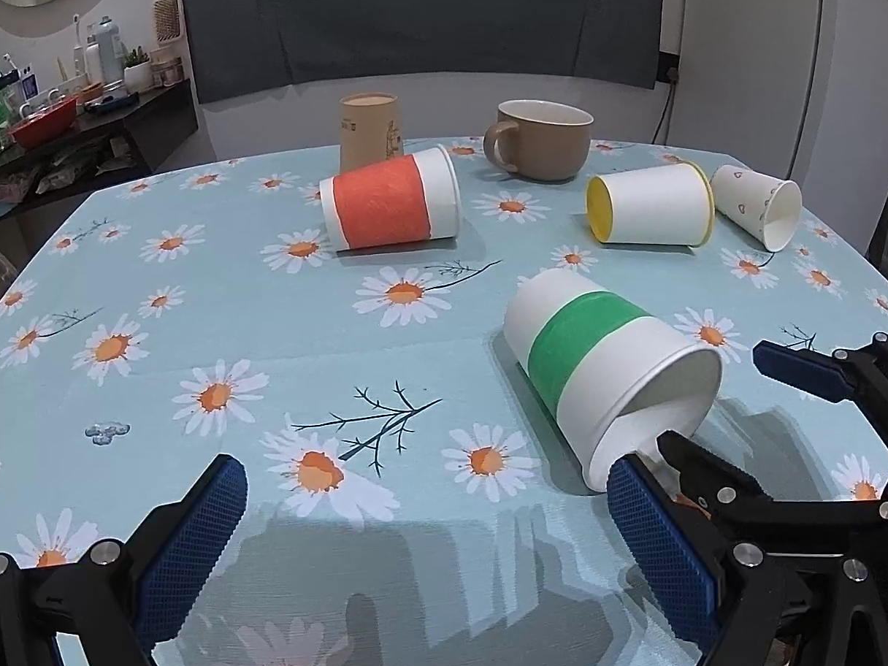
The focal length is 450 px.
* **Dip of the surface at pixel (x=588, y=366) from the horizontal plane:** 50 deg
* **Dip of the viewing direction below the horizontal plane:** 42 deg
